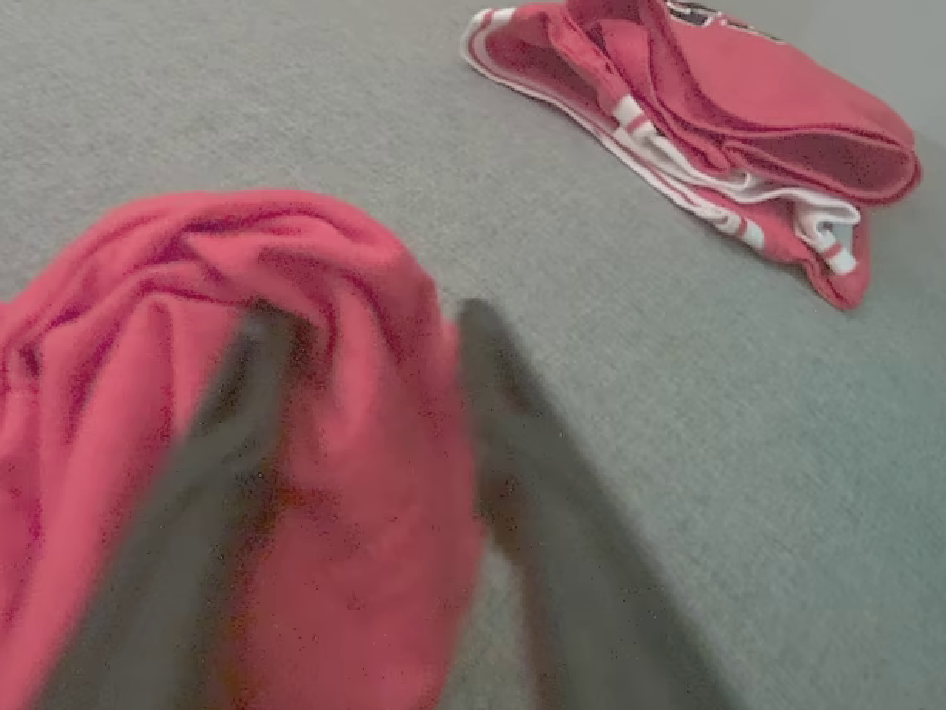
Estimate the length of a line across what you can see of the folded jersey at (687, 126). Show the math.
True span ≈ 7.0 cm
Opposite edges: (652, 183), (749, 30)
Apparent span = √((749 - 652)² + (183 - 30)²) = 181 px
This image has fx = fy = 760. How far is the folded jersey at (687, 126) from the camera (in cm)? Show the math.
Distance = focal length × true span / apparent span = 760 × 7.0 / 181 = 29.4 cm
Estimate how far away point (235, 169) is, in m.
0.241
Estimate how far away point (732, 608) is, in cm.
16.5
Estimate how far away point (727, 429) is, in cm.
20.7
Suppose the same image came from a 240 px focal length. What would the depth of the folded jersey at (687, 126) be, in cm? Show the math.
Distance = focal length × true span / apparent span = 240 × 7.0 / 181 = 9.3 cm
